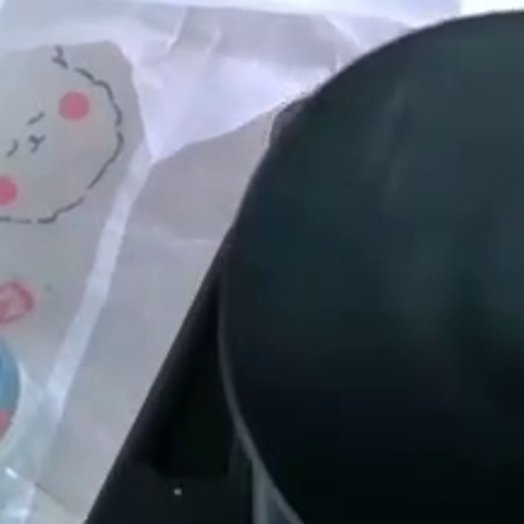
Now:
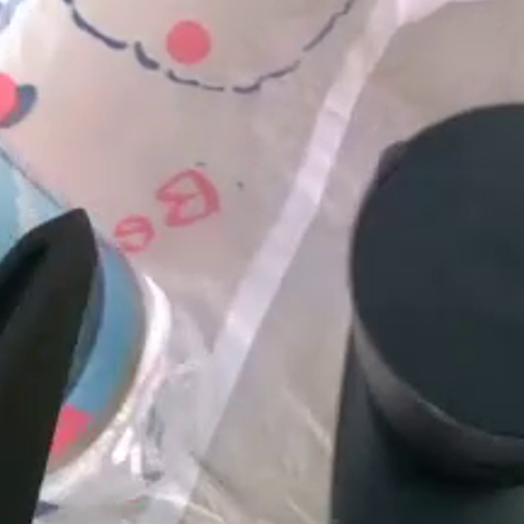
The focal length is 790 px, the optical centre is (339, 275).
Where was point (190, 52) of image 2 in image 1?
[2, 197]
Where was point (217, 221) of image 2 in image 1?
[33, 317]
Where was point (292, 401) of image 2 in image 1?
[102, 438]
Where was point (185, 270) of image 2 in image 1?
[12, 352]
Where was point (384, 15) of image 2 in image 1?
[141, 158]
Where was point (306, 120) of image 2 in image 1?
[93, 236]
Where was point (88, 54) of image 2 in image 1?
out of view
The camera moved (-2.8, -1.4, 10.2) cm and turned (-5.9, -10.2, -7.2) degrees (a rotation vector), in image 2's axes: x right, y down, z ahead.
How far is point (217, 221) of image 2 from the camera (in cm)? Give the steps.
Same point in image 1: (33, 317)
Lens distortion: small
With the camera's turn undone = (33, 317) rotated by (5.9, 10.2, 7.2) degrees = (187, 207)
Parallax in x = 187 - 217 = -30 px
Pixels from centre = 187 - 339 = -152 px
Depth = (focal length × move right - pixels from centre × move ahead) / parallax = (790 × (-2.8) - (-152) × 10.2) / (-30) = (-2212 - (-1550.4)) / (-30) = -661.6 / (-30) = 22.1 cm
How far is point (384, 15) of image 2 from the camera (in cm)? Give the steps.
Same point in image 1: (141, 158)
Lens distortion: small
With the camera's turn undone = (141, 158) rotated by (5.9, 10.2, 7.2) degrees = (304, 62)
Parallax in x = 304 - 384 = -80 px
Pixels from centre = 304 - 339 = -35 px
Depth = (focal length × move right - pixels from centre × move ahead) / parallax = (790 × (-2.8) - (-35) × 10.2) / (-80) = (-2212 - (-357)) / (-80) = -1855 / (-80) = 23.2 cm
